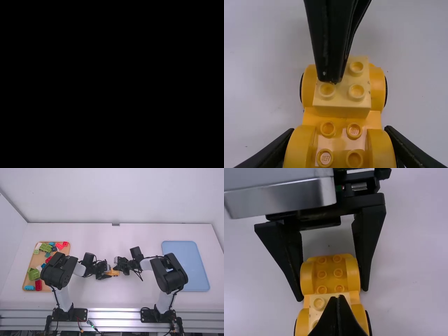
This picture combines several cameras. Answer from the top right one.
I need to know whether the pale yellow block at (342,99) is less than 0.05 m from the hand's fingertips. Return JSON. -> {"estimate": true}
